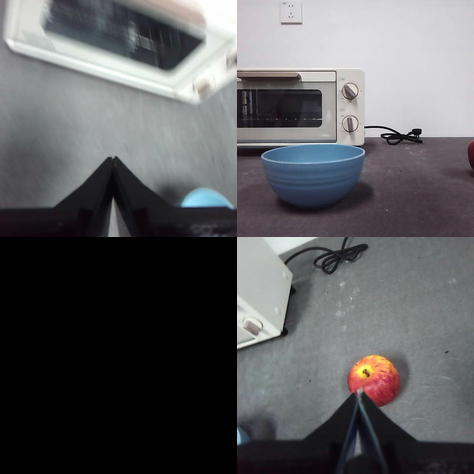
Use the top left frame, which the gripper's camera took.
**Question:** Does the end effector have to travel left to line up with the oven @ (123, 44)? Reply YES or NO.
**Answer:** NO.

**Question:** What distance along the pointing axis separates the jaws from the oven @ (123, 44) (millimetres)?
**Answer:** 245 mm.

